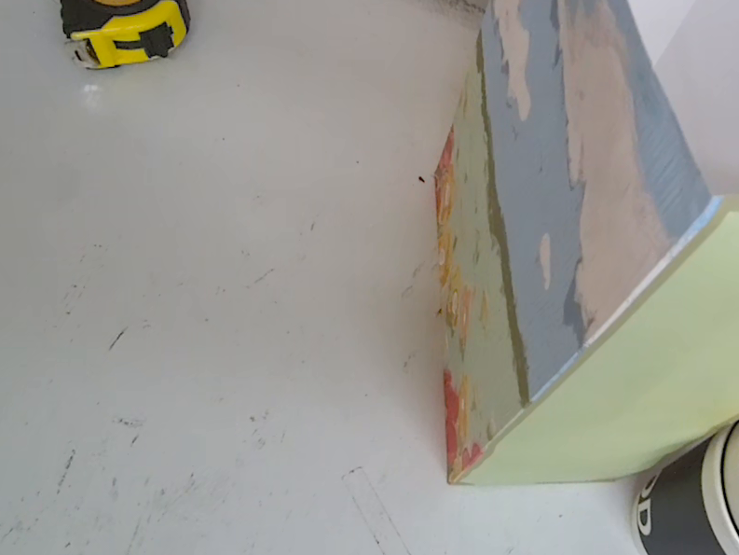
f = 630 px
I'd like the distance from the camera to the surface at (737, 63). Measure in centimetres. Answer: Approximately 28.1 cm.
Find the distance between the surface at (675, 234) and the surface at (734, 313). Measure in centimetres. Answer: Roughly 5.6 cm.
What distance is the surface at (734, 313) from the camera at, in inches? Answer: It's 6.6 in away.
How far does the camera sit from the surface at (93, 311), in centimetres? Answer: About 37.9 cm from the camera.
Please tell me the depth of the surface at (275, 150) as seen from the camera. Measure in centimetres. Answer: That's 44.2 cm.
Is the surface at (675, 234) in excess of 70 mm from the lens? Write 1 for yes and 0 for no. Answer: 1
